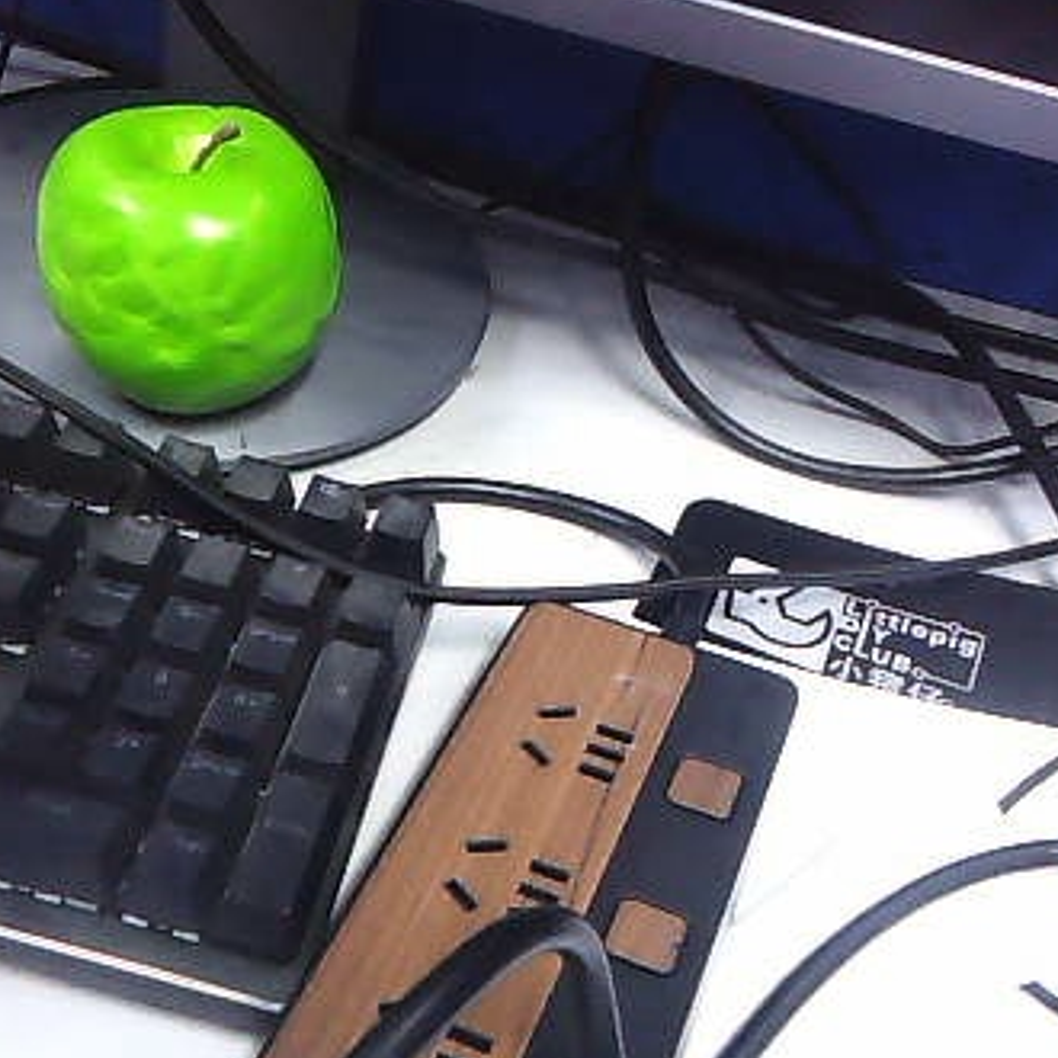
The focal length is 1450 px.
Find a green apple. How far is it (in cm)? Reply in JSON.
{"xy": [190, 251], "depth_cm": 36.2}
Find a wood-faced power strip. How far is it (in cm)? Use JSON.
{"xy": [485, 806], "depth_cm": 31.2}
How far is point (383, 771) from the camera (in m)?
0.344
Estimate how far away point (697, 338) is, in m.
0.505
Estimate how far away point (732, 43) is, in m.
0.343
